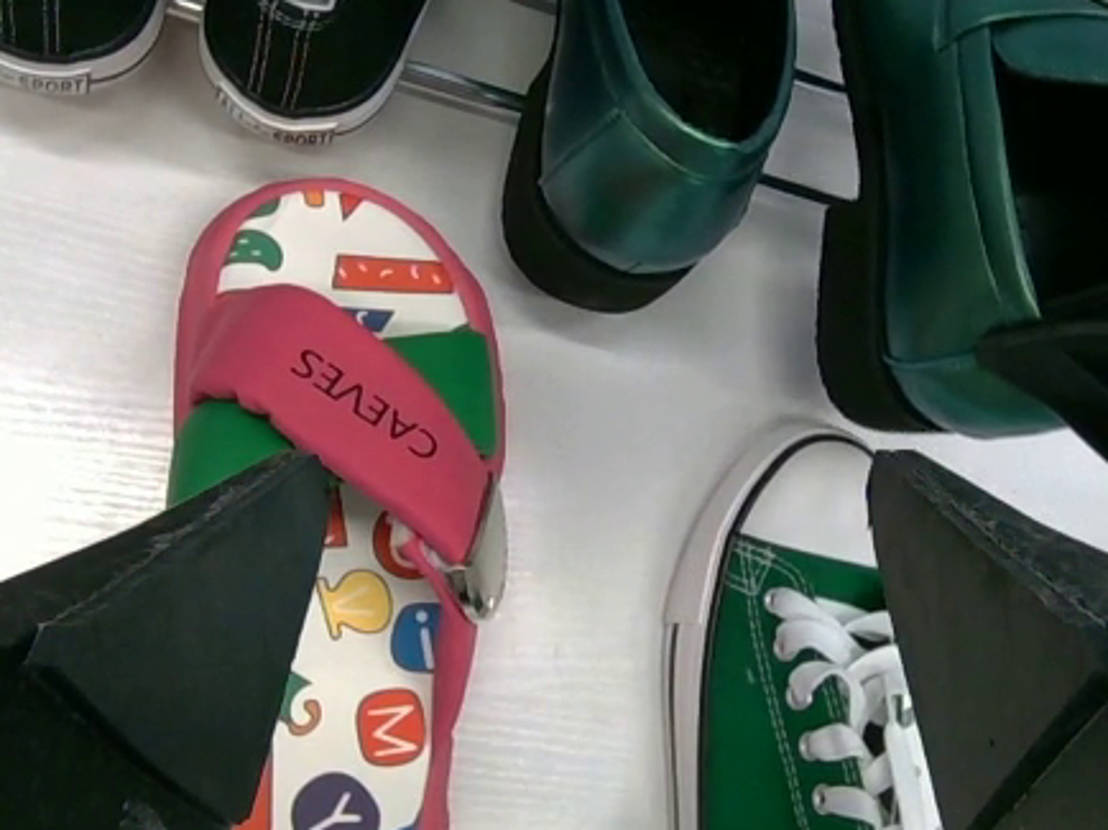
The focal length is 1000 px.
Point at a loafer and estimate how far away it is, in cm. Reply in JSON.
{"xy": [654, 116], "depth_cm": 28.8}
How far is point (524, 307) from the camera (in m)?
0.40
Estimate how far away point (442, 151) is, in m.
0.40
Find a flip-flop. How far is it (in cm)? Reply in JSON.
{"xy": [335, 323], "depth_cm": 28.9}
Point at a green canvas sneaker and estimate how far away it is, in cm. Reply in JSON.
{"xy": [808, 821], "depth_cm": 33.7}
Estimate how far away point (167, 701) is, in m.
0.10
